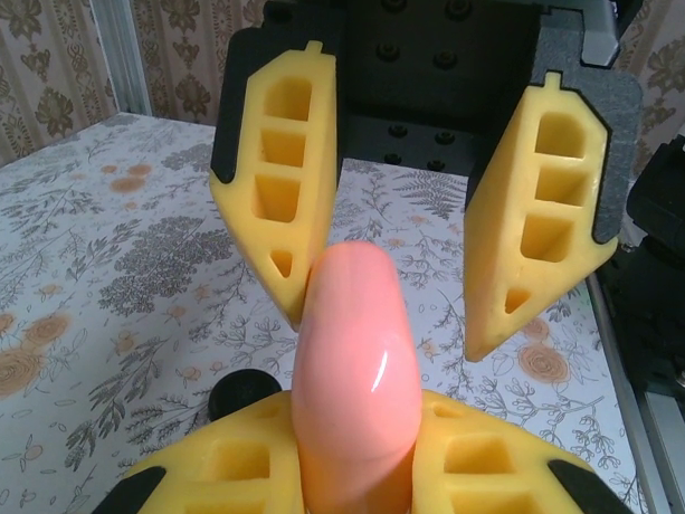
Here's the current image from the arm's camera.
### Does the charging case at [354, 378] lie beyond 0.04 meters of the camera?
yes

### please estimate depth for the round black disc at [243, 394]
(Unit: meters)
Close to 0.283 meters.

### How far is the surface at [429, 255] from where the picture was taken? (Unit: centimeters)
I'd say 45.3 centimeters.

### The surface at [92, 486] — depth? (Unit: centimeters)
25.2 centimeters or so.

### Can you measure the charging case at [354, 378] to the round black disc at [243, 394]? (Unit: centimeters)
It comes to 24.1 centimeters.

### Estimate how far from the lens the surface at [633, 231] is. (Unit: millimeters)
It's about 507 millimeters away.

